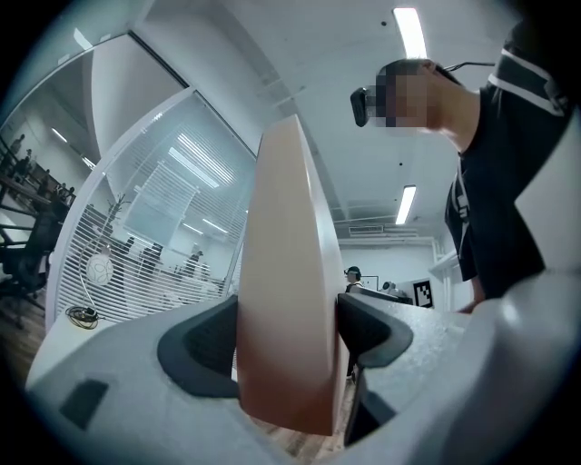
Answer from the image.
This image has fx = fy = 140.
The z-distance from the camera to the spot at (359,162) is 212 cm.
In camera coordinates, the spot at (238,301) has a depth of 8 cm.
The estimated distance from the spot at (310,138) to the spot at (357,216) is 247 cm.
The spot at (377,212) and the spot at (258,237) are 391 cm apart.
